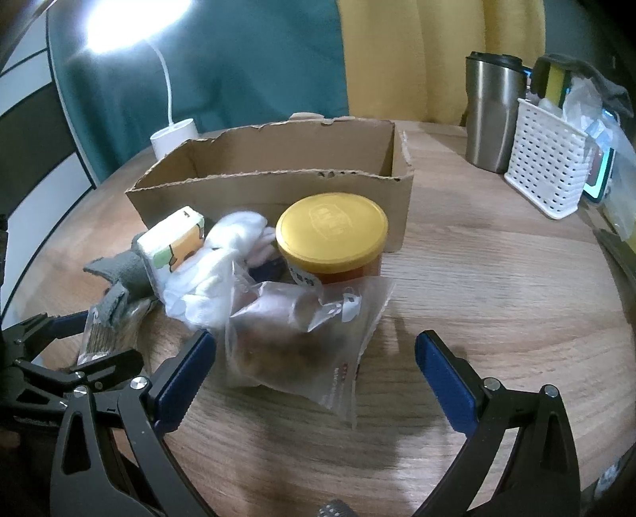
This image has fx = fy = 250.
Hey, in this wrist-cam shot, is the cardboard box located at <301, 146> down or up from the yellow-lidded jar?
Up.
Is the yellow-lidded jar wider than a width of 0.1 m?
Nope.
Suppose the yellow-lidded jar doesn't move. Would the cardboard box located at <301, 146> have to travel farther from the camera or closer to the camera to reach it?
Closer.
